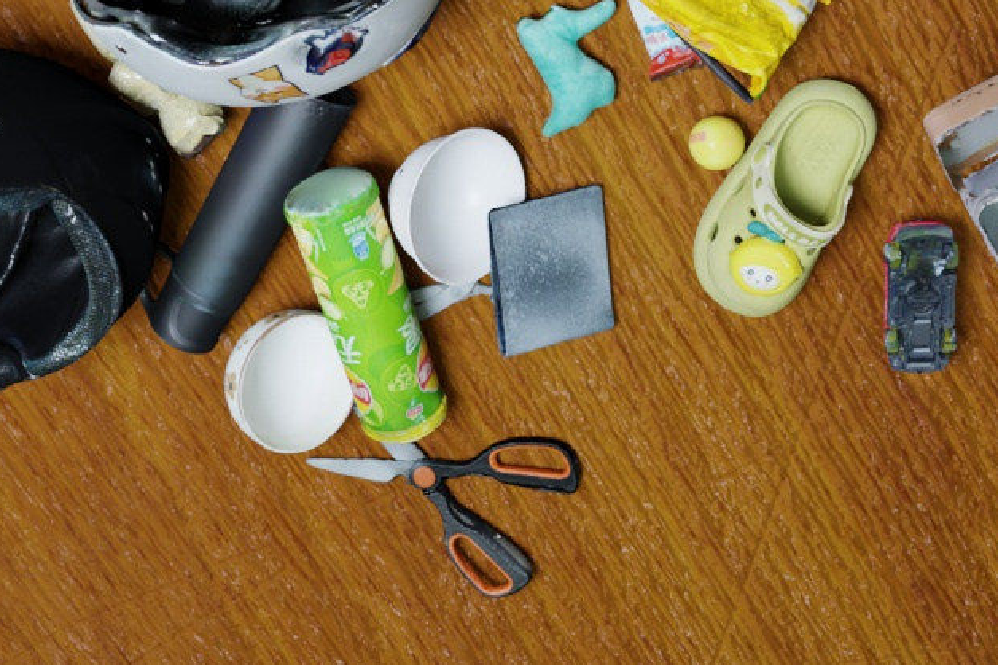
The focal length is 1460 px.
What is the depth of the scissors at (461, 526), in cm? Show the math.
Edge pixels: (307, 461), (580, 463)
Real span parallel to the image plane ≈ 22.6 cm
Span in the image = √((580 - 307)² + (463 - 461)²) = 273 px
Distance = focal length × real span / span in the image = 1460 × 22.6 / 273 = 120.9 cm
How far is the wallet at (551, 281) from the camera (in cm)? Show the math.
Edge pixels: (543, 197), (556, 344)
Real span parallel to the image plane ≈ 11.2 cm
Span in the image = √((556 - 543)² + (344 - 197)²) = 148 px
Distance = focal length × real span / span in the image = 1460 × 11.2 / 148 = 110.5 cm
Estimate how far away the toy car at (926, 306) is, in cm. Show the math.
Edge pixels: (921, 221), (921, 373)
Real span parallel to the image plane ≈ 11.3 cm
Span in the image = 373 - 221 = 152 px
Distance = focal length × real span / span in the image = 1460 × 11.3 / 152 = 108.5 cm
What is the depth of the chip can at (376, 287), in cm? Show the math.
Edge pixels: (321, 170), (418, 440)
Real span parallel to the image plane ≈ 21.9 cm
Span in the image = √((418 - 321)² + (440 - 170)²) = 287 px
Distance = focal length × real span / span in the image = 1460 × 21.9 / 287 = 111.4 cm
